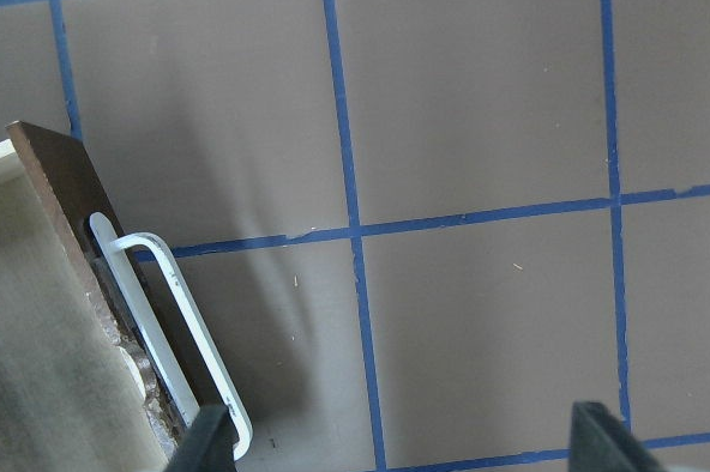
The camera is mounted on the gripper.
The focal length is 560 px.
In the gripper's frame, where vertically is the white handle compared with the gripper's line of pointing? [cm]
Up 1.9 centimeters
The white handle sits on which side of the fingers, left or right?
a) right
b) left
b) left
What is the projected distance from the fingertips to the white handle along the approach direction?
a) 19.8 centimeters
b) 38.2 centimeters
a) 19.8 centimeters
